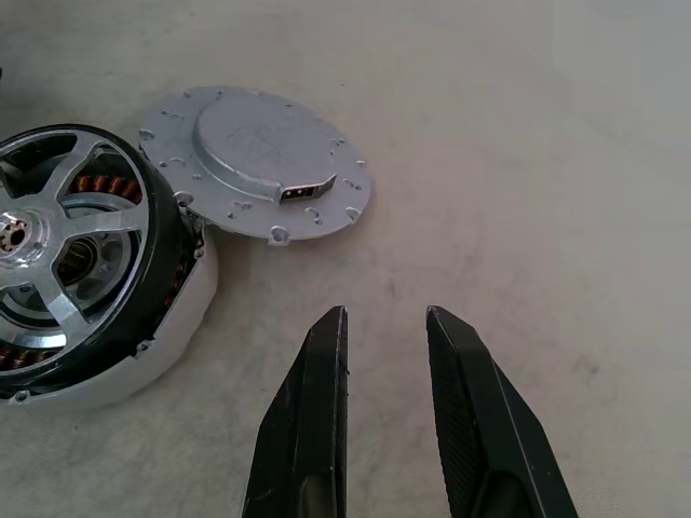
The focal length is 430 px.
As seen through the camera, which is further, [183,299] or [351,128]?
[351,128]

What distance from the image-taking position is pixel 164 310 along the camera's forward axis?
13.0 cm

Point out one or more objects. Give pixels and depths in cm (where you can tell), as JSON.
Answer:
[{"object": "spoked rotor", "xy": [68, 250]}, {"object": "grey lid", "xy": [260, 162], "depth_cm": 15.6}, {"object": "motor housing", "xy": [177, 307], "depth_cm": 12.9}]

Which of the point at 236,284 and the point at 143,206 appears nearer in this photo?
the point at 143,206

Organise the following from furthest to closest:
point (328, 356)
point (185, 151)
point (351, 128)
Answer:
point (351, 128)
point (185, 151)
point (328, 356)

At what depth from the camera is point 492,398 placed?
69 mm

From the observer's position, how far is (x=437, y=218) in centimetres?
18.9

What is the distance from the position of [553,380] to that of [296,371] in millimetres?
121

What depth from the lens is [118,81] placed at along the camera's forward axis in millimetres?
214

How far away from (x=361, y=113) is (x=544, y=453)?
0.187 meters

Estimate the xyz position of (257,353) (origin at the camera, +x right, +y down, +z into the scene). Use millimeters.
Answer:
(-29, 34, 153)

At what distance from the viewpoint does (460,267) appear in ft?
0.585

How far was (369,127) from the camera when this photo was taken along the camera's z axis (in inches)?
8.36

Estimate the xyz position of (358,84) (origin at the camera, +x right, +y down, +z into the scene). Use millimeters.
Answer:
(10, -93, 227)

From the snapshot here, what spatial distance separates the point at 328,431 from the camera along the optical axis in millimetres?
63

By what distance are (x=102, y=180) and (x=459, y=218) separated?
0.142m

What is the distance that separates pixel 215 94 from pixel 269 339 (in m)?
0.106

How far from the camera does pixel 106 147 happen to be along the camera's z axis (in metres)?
0.135
